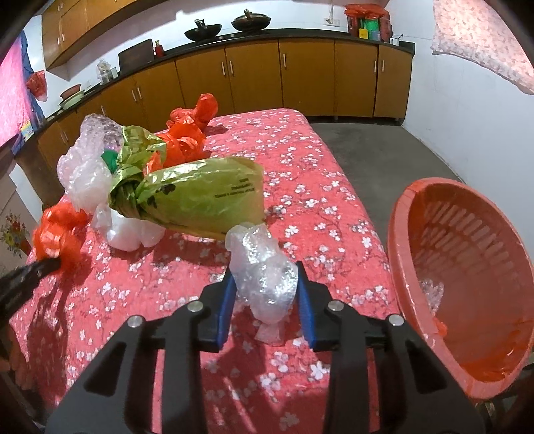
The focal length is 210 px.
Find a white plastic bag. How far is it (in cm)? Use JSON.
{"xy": [266, 277], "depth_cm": 9.1}
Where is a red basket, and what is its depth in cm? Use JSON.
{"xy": [429, 219], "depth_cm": 22.6}
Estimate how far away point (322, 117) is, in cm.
153.6
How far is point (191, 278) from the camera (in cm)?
14.5
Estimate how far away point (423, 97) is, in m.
1.08
